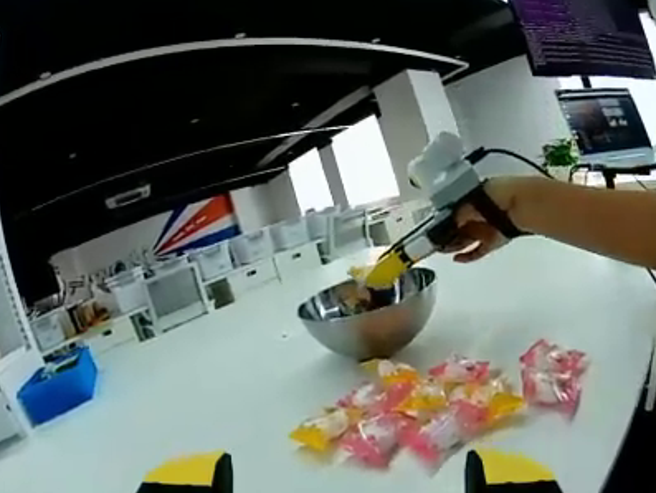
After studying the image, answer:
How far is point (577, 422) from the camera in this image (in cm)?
20.3

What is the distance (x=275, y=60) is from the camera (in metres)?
3.371

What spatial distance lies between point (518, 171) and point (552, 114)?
3.243 feet

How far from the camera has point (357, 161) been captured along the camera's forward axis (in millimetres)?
5485

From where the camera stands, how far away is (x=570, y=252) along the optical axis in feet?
2.048

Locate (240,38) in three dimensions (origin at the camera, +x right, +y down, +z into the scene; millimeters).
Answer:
(-756, -1786, 2533)

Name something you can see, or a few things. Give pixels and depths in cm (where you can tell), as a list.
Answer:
- white table (136, 482)
- steel bowl (369, 315): 38.6 cm

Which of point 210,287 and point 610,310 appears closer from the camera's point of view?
point 610,310

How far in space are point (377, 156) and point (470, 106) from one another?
1.656m

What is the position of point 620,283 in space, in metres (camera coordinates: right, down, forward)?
(0.456, 0.042, 0.401)

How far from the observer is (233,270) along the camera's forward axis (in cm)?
254.0

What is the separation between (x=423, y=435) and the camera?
9.67 inches

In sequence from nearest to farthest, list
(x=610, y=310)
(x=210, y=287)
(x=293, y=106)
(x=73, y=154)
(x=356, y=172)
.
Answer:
(x=610, y=310) → (x=210, y=287) → (x=73, y=154) → (x=293, y=106) → (x=356, y=172)

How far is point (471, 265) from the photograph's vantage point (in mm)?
779

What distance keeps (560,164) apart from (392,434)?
2.941 metres

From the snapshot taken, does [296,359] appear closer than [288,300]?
Yes

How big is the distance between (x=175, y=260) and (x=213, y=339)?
1.723 m

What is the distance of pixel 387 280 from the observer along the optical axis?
1.321 ft
